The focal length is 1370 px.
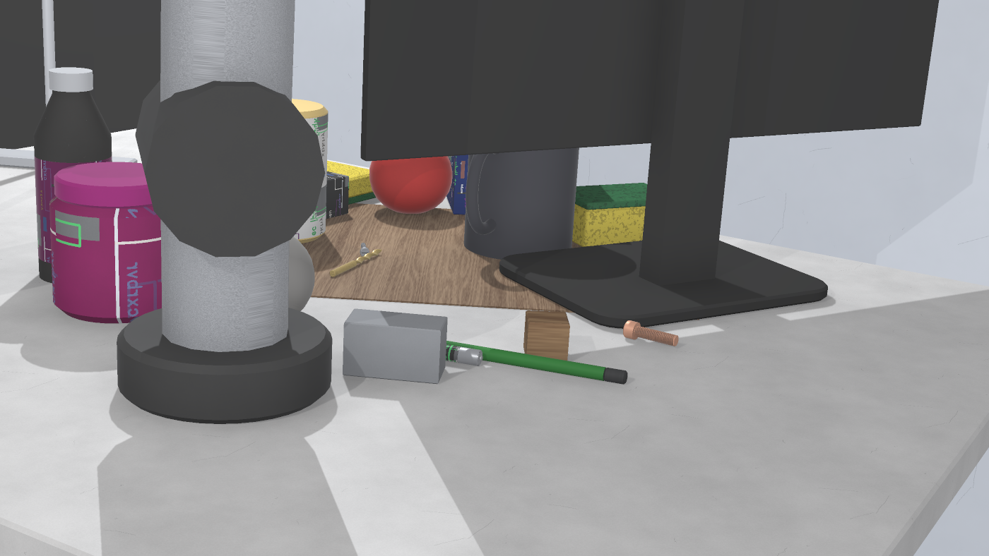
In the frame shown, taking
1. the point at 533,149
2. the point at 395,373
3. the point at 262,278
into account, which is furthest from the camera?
the point at 533,149

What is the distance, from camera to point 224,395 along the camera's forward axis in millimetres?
762

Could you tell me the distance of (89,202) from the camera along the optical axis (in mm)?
897

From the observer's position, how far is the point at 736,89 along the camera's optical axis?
1.063 meters

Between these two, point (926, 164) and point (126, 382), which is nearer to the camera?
point (126, 382)

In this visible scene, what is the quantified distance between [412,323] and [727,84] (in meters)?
0.332

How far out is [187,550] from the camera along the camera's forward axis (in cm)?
62.9

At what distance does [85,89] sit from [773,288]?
0.530 metres

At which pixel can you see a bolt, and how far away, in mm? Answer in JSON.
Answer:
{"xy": [648, 334], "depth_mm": 942}

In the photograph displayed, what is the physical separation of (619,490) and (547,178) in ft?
1.427

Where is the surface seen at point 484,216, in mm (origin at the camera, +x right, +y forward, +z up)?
(-8, 1122, 50)

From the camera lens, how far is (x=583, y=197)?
1177mm

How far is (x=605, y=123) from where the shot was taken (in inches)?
39.64

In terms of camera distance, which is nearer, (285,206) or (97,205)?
(285,206)

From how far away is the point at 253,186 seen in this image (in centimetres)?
74.3

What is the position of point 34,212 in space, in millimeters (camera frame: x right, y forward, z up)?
(-398, 1188, 56)

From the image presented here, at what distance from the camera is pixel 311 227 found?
1.135 m

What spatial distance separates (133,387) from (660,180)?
433 millimetres
